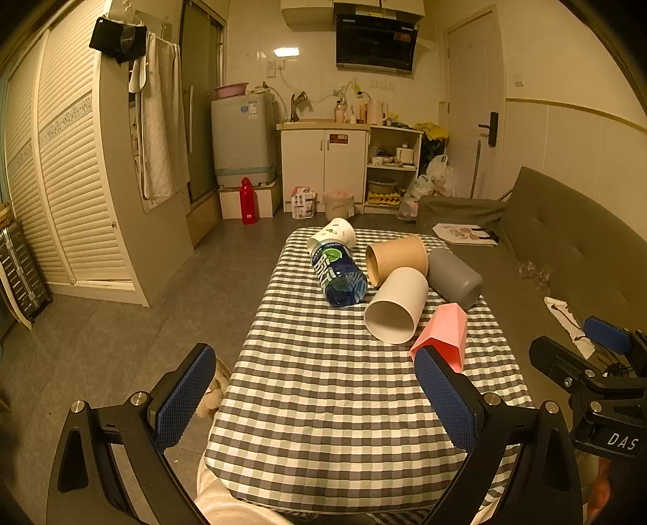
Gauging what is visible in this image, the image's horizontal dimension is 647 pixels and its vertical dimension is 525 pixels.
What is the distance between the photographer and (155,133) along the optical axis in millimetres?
912

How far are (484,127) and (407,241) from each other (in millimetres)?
1618

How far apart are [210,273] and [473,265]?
1.354 meters

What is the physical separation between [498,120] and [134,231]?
2.247 m

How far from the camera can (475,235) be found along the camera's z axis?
1.072 metres

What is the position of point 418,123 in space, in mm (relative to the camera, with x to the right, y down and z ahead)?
(1017, -1496, 1938)

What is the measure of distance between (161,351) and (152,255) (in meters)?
0.542

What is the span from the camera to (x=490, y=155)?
1252 millimetres

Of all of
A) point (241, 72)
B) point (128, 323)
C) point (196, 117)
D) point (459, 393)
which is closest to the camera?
point (459, 393)

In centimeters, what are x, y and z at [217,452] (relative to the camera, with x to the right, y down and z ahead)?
(-9.6, 17.5, 18.9)

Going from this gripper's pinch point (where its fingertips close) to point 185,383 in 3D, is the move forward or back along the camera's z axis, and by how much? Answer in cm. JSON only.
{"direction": "back", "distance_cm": 5.4}

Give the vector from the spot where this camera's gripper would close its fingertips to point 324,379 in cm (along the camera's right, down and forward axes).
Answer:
(1.2, 8.4, 14.2)

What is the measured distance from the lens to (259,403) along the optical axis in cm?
24.3

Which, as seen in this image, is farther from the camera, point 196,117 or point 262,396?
point 196,117

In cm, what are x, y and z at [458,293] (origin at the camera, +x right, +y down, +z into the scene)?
(22.5, 2.7, 34.2)

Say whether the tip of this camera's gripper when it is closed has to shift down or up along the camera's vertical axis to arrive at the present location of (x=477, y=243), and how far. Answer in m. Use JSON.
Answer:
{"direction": "up", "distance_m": 0.195}

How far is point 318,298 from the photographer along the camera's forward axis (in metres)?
0.398

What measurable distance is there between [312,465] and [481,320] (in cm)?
33.4

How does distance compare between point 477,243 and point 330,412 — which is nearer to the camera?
point 330,412

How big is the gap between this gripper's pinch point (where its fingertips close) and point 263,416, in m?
0.160

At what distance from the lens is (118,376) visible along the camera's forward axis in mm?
736

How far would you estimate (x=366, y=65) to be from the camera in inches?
63.40

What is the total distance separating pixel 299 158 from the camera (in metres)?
1.893

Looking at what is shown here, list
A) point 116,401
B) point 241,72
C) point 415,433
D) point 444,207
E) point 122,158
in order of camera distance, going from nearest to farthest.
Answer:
point 415,433, point 116,401, point 122,158, point 444,207, point 241,72

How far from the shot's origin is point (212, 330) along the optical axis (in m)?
0.999

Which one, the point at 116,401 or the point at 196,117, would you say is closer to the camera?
the point at 116,401

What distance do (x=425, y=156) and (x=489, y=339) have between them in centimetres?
211.1
